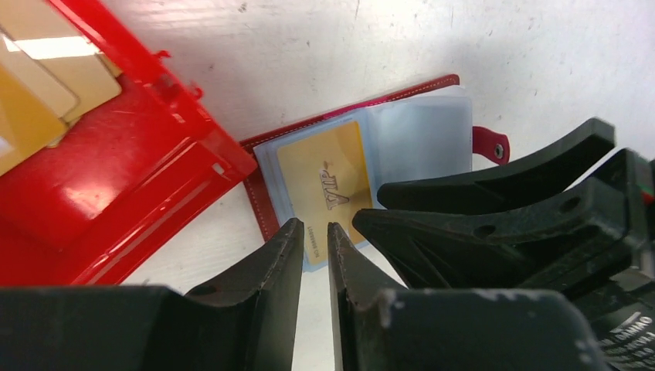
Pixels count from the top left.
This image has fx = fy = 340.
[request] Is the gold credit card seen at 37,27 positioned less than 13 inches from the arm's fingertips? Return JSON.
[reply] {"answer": true}
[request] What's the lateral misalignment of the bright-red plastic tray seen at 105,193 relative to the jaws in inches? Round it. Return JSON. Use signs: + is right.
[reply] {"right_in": -4}
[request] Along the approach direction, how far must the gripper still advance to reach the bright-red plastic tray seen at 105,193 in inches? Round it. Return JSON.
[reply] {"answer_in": 1}
